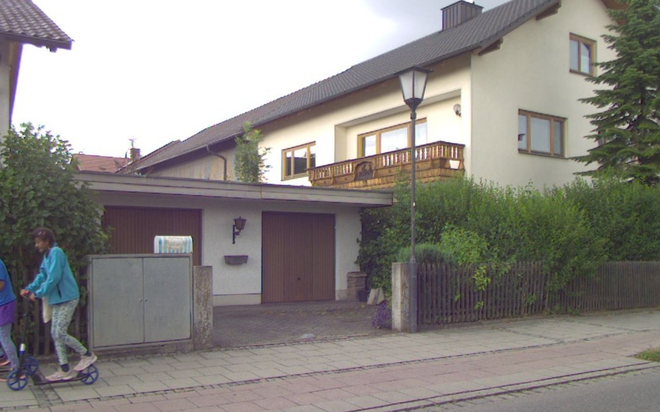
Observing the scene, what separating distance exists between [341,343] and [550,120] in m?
15.3

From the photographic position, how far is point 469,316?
10922mm

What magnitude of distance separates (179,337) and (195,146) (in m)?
26.7

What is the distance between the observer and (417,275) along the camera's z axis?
10.5m

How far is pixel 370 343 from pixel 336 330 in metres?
0.93

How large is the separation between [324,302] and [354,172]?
265 inches

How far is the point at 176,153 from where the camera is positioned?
35278 mm

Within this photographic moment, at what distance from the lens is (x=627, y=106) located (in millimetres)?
17633

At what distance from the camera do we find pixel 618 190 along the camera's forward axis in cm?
1580

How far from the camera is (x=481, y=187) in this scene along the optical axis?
50.1 ft

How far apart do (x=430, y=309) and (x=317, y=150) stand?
46.3 feet

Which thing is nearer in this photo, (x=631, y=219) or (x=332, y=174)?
(x=631, y=219)

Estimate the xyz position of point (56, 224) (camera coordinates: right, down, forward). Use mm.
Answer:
(-3331, 211, 6791)

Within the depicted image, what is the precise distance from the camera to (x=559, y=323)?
35.0 ft

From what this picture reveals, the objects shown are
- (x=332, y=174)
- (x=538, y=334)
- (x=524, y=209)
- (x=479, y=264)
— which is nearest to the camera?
(x=538, y=334)

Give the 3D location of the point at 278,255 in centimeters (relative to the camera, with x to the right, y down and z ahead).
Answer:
(-137, 126, 1524)

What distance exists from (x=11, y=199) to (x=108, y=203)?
20.5 feet

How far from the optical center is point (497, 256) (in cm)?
1268

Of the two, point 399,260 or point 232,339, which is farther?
point 399,260

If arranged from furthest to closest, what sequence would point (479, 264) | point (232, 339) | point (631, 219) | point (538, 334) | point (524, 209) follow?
point (631, 219), point (524, 209), point (479, 264), point (538, 334), point (232, 339)

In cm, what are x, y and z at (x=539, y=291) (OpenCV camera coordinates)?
(411, 164, 1219)

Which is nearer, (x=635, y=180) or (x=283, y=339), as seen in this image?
(x=283, y=339)

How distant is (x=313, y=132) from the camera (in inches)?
942
